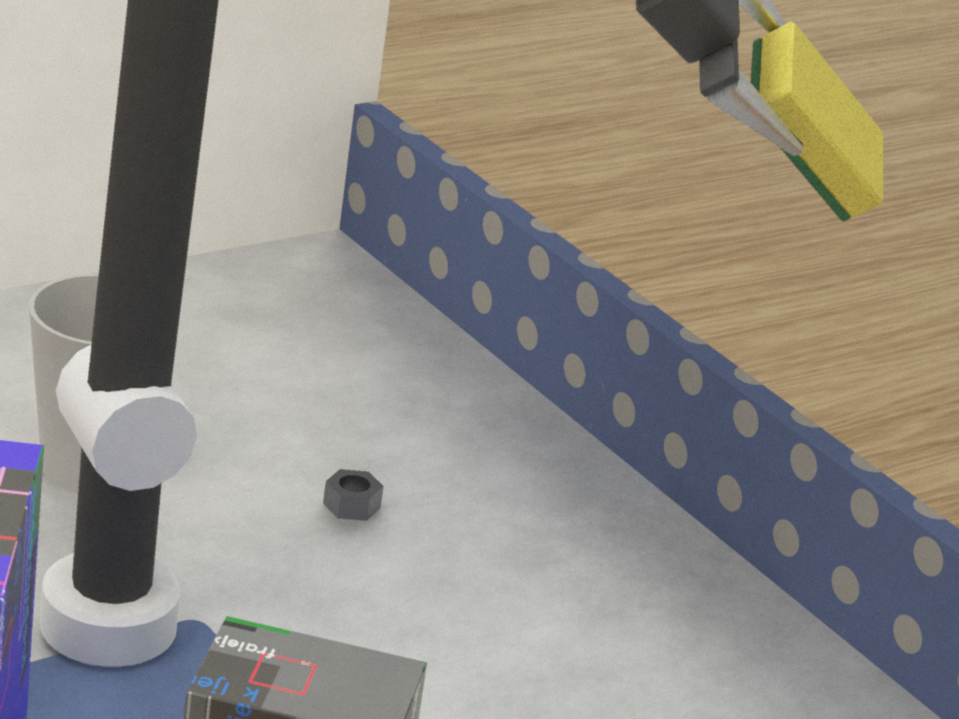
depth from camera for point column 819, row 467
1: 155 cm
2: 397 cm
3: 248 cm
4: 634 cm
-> 1
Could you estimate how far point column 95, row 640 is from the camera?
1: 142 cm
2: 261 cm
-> 1
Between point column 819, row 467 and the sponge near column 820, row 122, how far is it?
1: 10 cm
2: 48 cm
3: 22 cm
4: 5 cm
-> 3
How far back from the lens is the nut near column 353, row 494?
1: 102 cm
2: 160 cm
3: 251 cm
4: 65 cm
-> 2
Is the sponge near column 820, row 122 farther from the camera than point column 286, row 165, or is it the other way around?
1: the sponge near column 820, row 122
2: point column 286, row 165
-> 2
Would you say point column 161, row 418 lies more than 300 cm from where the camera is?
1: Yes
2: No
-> 2
